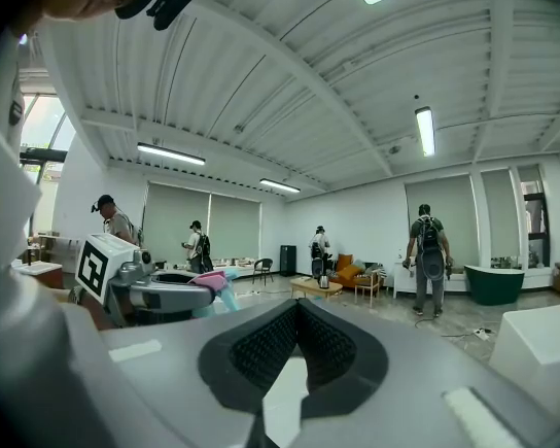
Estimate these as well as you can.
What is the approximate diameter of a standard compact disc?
A standard compact disc is approximately 12 centimetres in diameter.
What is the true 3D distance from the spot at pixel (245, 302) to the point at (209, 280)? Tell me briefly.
10.7 ft or so.
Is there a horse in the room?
No, there is not.
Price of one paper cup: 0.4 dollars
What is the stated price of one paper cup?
0.4 dollars
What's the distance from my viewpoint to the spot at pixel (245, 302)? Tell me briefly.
9.9 ft or so.
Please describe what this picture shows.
The picture is a wide-angle view of a bright room with a white beamed ceiling, where several people wearing backpacks and headgear stand among furniture, with a dark gripper in the foreground.
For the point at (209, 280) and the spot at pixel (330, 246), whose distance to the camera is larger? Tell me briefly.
The spot at pixel (330, 246) is farther.
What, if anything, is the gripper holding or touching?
The gripper does not appear to be holding anything.
